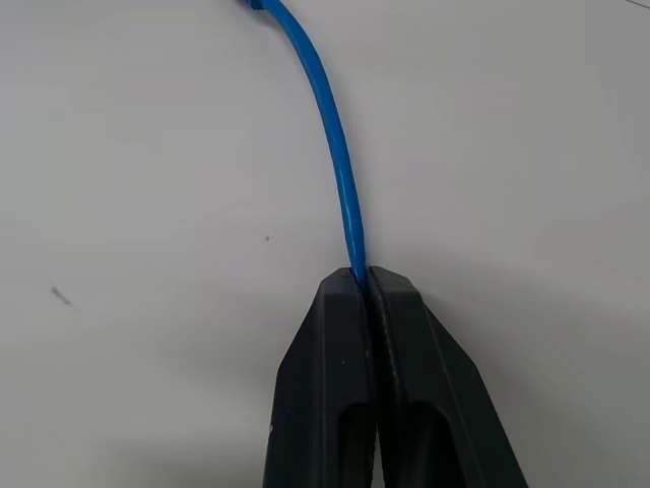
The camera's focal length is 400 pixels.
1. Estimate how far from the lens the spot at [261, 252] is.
10 centimeters
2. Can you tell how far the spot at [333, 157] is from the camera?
10 centimeters
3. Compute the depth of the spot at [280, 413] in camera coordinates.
6 centimeters
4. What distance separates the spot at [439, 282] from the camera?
10 centimeters
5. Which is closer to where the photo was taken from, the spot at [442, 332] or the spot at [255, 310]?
the spot at [442, 332]
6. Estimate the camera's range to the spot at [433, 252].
10 centimeters
